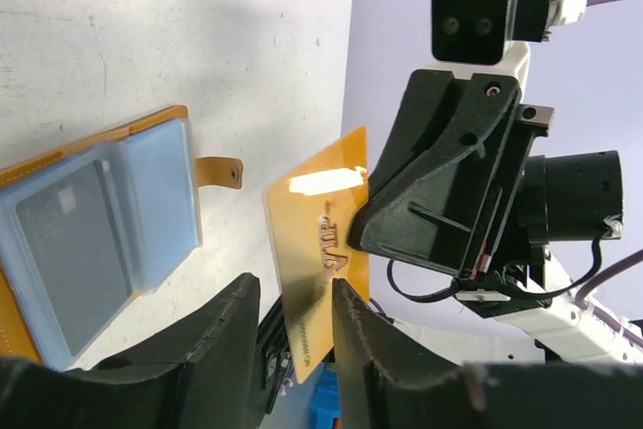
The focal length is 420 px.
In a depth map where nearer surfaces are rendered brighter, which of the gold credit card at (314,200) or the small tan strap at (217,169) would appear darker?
the small tan strap
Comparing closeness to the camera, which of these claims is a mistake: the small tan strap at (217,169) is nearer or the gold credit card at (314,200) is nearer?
the small tan strap is nearer
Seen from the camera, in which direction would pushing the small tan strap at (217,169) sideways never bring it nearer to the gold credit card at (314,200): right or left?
left
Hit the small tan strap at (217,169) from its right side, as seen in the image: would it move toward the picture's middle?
no
